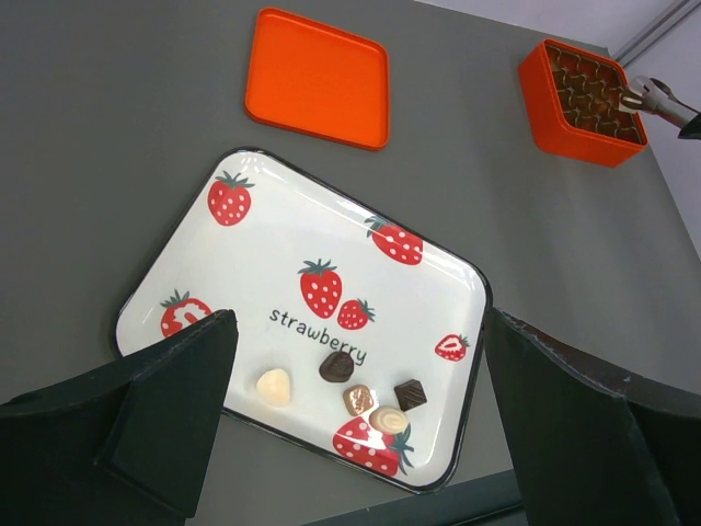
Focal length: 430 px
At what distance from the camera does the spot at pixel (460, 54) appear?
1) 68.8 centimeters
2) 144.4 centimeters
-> 1) 68.8 centimeters
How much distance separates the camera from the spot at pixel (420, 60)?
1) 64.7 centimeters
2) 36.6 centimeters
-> 1) 64.7 centimeters
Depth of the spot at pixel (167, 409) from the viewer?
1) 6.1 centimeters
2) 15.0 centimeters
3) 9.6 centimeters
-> 3) 9.6 centimeters
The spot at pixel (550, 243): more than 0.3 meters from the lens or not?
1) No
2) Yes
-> 2) Yes
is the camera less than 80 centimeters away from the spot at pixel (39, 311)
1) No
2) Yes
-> 2) Yes
